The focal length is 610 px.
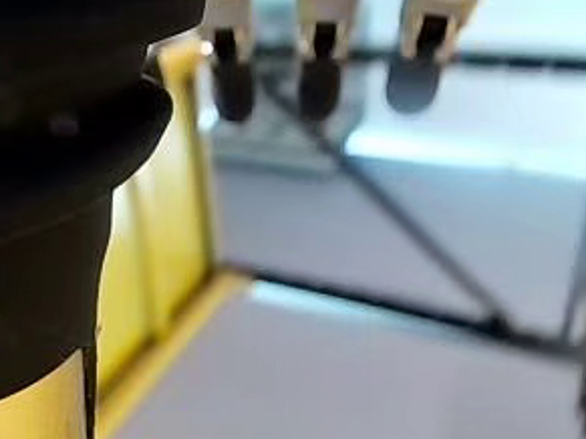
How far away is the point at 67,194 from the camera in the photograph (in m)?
0.06

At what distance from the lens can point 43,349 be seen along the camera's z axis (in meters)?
0.07

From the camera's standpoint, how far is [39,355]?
7.2 centimetres

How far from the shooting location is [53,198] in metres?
0.06

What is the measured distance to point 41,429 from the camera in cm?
7.7

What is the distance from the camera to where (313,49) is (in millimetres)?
169

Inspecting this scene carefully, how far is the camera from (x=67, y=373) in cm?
7.6

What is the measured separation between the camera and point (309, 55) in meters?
0.18
